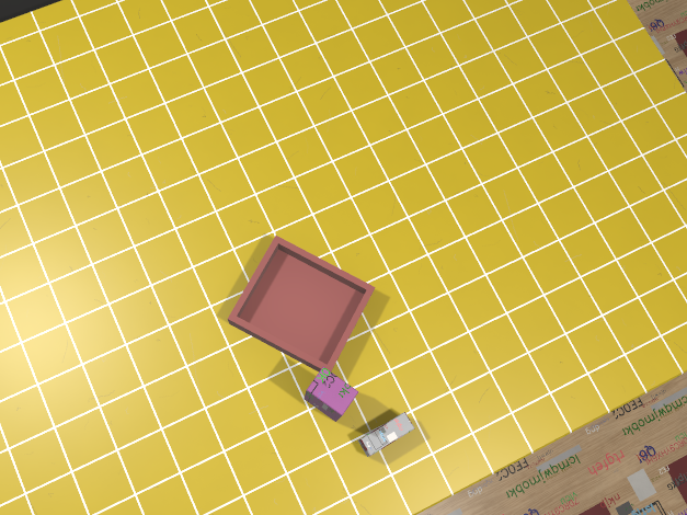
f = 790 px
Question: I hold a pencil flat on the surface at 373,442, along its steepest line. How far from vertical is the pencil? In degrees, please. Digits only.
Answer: 90

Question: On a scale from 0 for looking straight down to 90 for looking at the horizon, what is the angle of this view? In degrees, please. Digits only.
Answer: 16

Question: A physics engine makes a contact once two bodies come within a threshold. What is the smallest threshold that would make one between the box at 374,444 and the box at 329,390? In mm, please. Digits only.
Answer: 30

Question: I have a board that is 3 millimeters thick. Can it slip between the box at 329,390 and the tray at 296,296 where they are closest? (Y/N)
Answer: Y.

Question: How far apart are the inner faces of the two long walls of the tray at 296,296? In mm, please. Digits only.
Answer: 91

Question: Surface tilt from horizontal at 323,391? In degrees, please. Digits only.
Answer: 1

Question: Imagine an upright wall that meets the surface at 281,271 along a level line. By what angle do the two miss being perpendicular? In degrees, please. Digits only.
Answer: 0

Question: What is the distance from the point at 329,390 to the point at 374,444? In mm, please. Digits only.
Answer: 92

